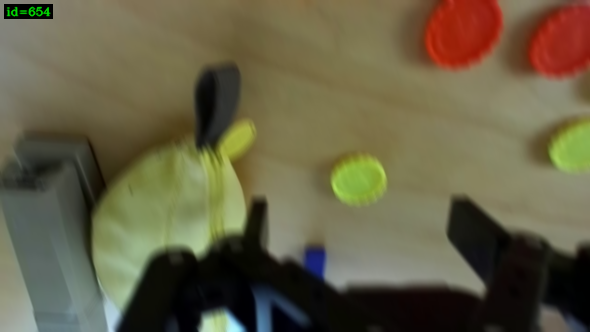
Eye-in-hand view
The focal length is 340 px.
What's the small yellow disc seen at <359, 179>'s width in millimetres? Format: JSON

{"answer_mm": 32}

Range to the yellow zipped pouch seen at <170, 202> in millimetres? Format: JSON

{"answer_mm": 171}

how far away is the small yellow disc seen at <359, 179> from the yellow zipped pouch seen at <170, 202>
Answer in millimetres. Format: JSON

{"answer_mm": 106}

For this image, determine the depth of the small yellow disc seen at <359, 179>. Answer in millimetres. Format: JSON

{"answer_mm": 201}

